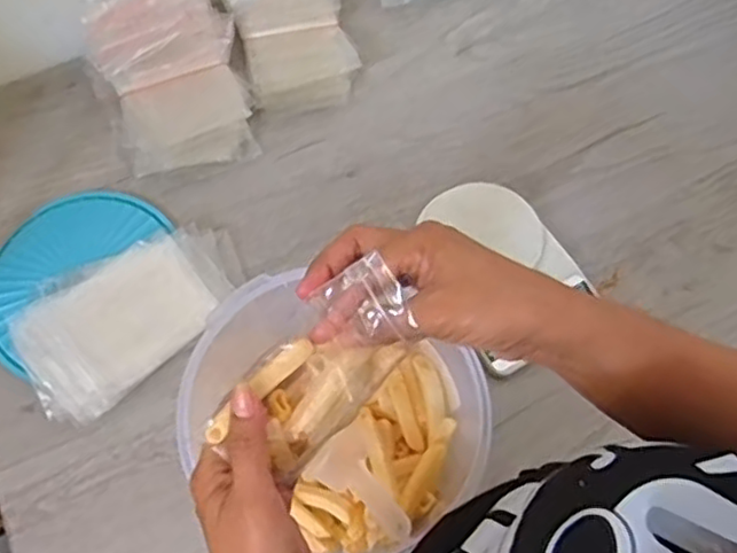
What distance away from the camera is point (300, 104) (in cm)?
79.6

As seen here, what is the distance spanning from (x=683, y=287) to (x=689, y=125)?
19.8 centimetres

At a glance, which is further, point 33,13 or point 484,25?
point 484,25

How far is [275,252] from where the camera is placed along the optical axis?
2.484 ft

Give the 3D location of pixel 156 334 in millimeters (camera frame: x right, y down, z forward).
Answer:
(-203, 55, 685)

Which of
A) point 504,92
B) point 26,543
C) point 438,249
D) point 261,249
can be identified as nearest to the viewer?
point 438,249

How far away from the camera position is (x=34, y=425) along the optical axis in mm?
680

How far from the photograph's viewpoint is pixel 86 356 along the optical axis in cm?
65.0

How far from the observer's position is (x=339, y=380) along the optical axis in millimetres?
408

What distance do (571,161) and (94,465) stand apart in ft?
1.885

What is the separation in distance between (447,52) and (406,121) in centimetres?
9.9

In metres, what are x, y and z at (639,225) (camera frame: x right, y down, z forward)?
(0.278, -0.054, 0.780)

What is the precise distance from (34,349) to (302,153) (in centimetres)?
34.9

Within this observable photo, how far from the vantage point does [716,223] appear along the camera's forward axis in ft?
2.570

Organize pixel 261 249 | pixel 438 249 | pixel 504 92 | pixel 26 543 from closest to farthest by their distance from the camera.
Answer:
pixel 438 249 < pixel 26 543 < pixel 261 249 < pixel 504 92

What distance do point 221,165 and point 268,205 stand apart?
6.6 centimetres

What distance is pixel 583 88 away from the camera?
2.816ft

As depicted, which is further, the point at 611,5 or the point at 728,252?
the point at 611,5

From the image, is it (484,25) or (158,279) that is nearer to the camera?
(158,279)

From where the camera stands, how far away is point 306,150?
81.4 cm

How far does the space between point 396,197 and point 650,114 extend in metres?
0.306

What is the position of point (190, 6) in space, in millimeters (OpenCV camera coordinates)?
(-191, -291, 761)

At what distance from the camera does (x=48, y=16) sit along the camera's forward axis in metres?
0.769
